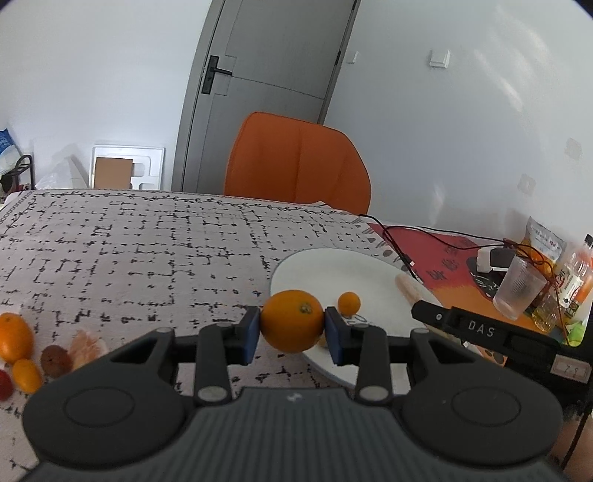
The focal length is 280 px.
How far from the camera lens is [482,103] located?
69.7 centimetres

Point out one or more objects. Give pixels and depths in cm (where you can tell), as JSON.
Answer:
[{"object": "white plate", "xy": [345, 267], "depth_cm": 33.3}, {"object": "small yellow-orange fruit", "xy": [27, 375]}, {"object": "small kumquat", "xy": [348, 302], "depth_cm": 27.9}, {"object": "snack bag", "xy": [543, 241]}, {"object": "orange chair", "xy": [297, 159], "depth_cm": 80.2}, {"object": "patterned tablecloth", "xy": [148, 252], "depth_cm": 28.8}]

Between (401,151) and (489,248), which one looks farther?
(401,151)

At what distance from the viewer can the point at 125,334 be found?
19.1 cm

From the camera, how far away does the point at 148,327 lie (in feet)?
0.681

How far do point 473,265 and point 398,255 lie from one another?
0.275 metres

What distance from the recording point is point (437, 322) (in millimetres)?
186

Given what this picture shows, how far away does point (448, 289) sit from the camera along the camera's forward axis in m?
0.431

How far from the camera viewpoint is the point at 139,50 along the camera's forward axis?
106.0 centimetres

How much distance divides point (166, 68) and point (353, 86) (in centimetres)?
109.0

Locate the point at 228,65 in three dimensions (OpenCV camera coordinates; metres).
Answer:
(-0.376, -1.047, 1.301)

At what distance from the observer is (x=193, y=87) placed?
130.2 centimetres

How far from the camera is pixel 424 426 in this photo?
4.5 cm

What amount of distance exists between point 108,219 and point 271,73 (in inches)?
58.60

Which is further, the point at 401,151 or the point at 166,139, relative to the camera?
the point at 166,139

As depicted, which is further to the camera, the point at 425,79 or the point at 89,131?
the point at 89,131

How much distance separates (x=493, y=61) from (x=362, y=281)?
0.981 meters

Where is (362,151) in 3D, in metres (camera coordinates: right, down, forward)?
(0.354, -0.494, 1.336)
